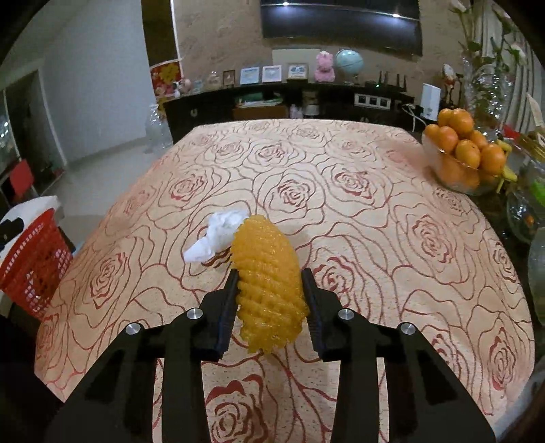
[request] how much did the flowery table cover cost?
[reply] i can't tell what it cost from a photo.
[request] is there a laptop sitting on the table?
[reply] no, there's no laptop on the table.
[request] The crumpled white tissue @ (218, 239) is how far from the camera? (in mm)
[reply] 196mm
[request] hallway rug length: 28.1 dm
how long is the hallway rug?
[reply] the hallway rug is 28.1 dm long.
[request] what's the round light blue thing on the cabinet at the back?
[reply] it looks like a small globe.
